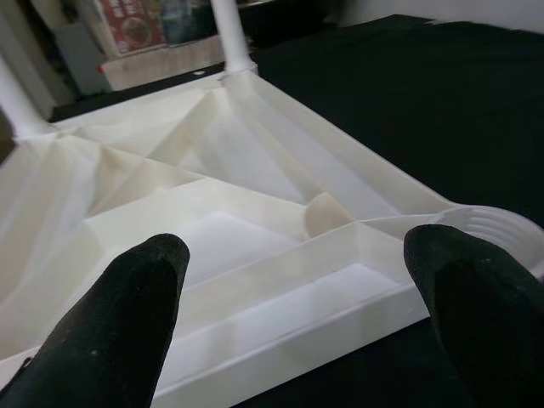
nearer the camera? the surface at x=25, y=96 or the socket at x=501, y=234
Should be the socket at x=501, y=234.

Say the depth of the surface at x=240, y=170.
Depth: 30.8 centimetres.

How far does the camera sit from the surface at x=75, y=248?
Maybe 25.6 centimetres.

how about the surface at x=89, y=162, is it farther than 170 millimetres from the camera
yes

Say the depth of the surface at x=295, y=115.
33.9 centimetres from the camera.

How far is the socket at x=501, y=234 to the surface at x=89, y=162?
~38.2 centimetres

